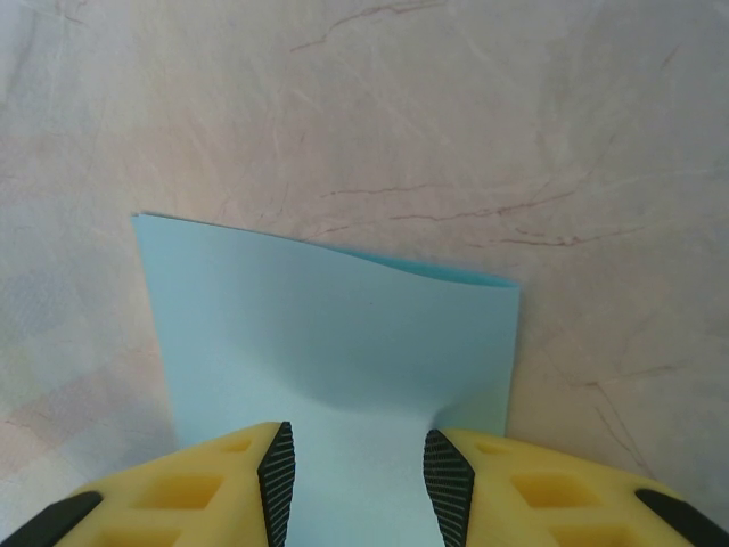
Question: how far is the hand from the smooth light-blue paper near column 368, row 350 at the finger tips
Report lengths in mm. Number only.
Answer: 20

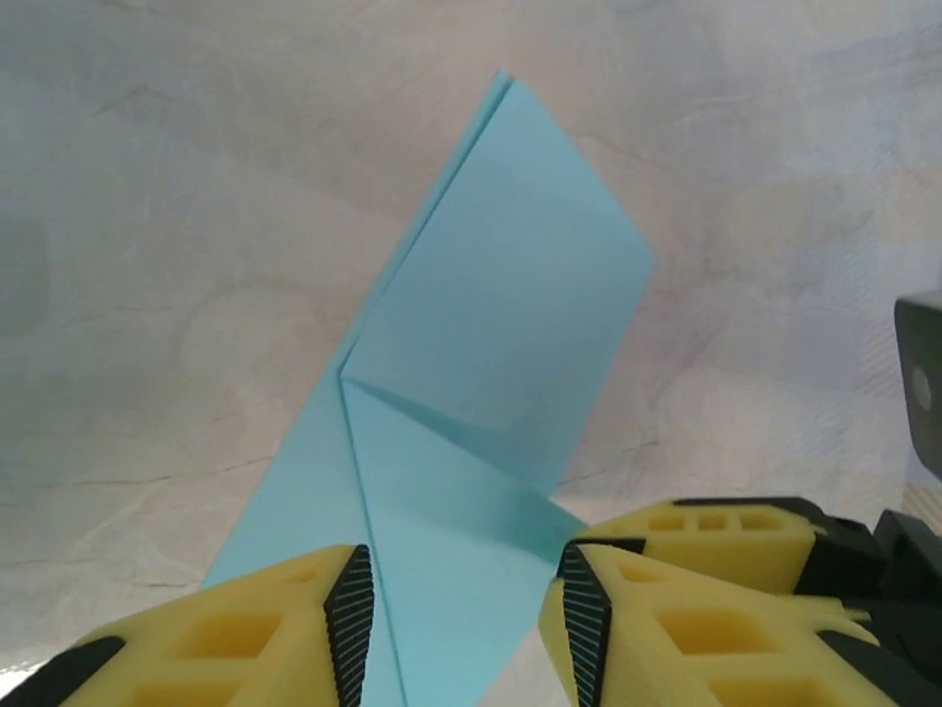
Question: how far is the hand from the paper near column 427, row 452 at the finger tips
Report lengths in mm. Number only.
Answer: 72

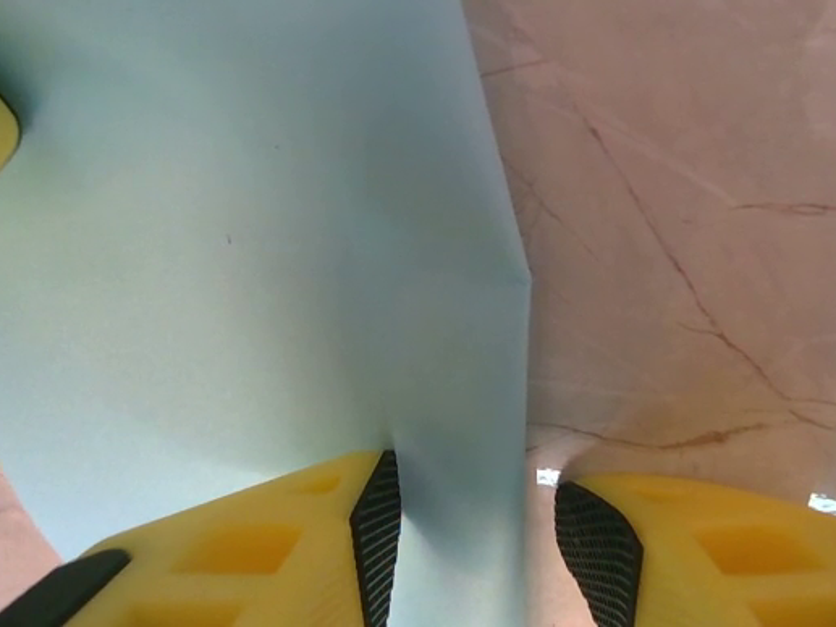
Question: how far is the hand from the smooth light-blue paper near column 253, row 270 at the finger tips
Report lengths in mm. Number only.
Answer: 46

